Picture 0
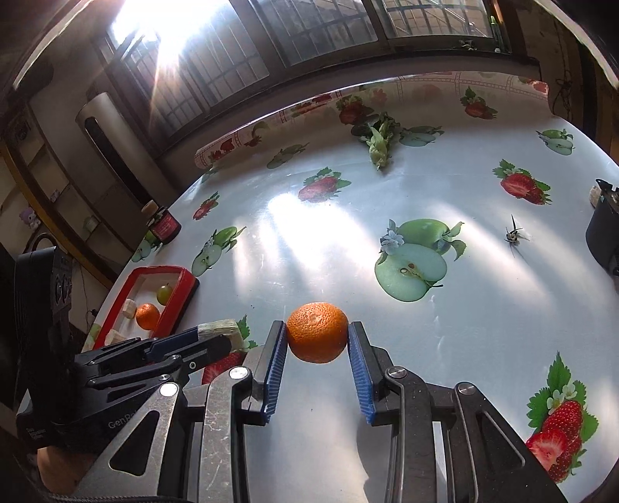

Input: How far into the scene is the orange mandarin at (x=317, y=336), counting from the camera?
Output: About 11.5 cm.
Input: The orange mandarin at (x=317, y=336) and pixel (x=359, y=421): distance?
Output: About 7.1 cm.
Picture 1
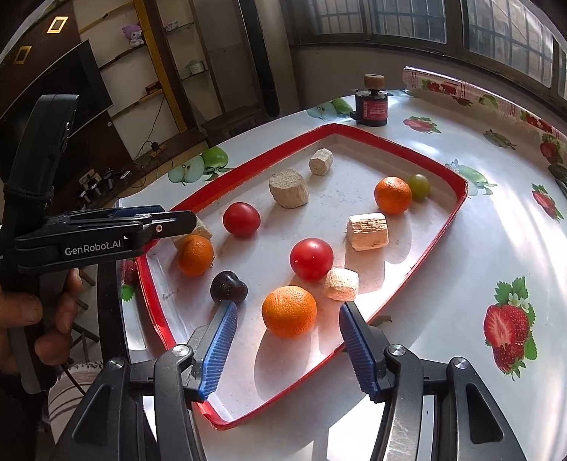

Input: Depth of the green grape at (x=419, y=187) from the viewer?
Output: About 19.9 cm.
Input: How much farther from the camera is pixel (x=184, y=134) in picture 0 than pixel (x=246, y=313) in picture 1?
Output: 134.2 cm.
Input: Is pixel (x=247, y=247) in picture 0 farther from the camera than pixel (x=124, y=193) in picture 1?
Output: No.
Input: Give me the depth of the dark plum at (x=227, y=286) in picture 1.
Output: About 15.8 cm.
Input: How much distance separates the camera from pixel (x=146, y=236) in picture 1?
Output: About 12.7 cm.
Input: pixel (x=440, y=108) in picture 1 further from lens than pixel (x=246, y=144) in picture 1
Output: Yes.
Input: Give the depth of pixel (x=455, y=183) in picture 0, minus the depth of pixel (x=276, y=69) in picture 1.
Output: -131.8 cm.
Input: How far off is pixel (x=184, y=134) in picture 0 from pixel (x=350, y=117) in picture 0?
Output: About 174.9 cm.
